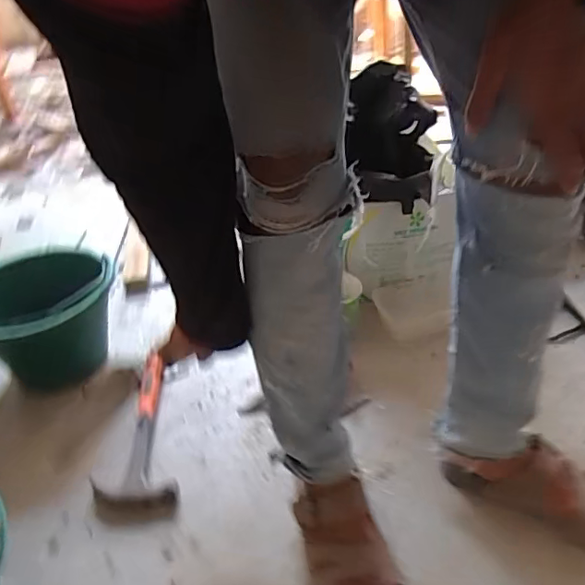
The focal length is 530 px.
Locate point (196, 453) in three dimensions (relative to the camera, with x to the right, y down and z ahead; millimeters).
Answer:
(-149, 250, 829)

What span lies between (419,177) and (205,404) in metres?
0.540

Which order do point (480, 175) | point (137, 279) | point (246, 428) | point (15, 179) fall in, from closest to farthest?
point (480, 175) < point (246, 428) < point (137, 279) < point (15, 179)

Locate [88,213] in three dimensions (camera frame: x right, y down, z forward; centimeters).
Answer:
(-63.5, -24.5, 166.3)

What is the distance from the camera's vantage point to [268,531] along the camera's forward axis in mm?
708

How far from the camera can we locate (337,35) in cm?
49.5

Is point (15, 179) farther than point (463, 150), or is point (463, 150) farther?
point (15, 179)

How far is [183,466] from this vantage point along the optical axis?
2.644ft

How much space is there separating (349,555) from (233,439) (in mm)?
283

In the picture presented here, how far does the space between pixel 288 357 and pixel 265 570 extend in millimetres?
282

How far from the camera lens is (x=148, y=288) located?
1217 mm

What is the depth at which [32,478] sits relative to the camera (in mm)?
799

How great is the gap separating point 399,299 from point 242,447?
43.5 centimetres

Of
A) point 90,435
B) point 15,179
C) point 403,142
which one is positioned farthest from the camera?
point 15,179

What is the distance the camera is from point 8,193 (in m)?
1.790

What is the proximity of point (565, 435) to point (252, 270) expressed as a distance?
23.45 inches

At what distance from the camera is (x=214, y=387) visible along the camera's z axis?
37.44 inches

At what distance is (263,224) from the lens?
19.94 inches

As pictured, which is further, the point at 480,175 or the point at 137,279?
the point at 137,279

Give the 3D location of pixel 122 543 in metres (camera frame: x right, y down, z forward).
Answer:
(-0.229, 0.338, 0.719)

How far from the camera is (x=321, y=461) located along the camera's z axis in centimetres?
65.6

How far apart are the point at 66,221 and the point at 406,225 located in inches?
42.58

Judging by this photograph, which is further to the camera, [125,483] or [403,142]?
[403,142]
